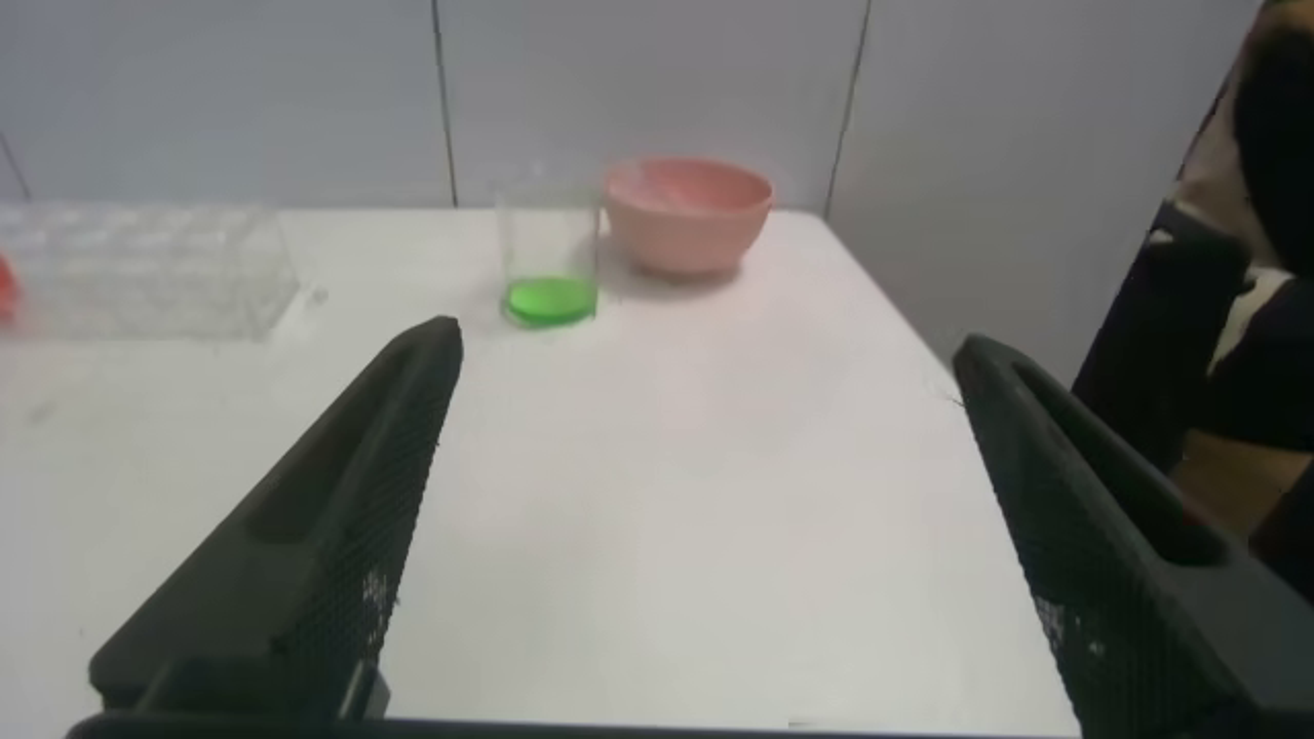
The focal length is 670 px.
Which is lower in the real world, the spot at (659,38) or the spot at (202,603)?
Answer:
The one that's lower is the spot at (659,38).
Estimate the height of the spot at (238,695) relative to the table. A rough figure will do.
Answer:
The spot at (238,695) is 19 cm above the table.
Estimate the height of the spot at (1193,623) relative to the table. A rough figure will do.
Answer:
Measured up from the table, the spot at (1193,623) is at 20 cm.
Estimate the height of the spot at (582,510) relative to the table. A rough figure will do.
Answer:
Relative to the table, the height of the spot at (582,510) is 0 cm.
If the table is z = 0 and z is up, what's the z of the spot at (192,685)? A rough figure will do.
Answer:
The spot at (192,685) is 20 cm above the table.
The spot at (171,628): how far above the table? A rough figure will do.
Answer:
Relative to the table, the height of the spot at (171,628) is 20 cm.
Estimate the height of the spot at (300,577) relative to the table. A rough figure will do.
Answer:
Measured up from the table, the spot at (300,577) is at 20 cm.
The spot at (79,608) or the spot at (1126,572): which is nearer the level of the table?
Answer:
Of the spot at (79,608) and the spot at (1126,572), the spot at (79,608) is lower.
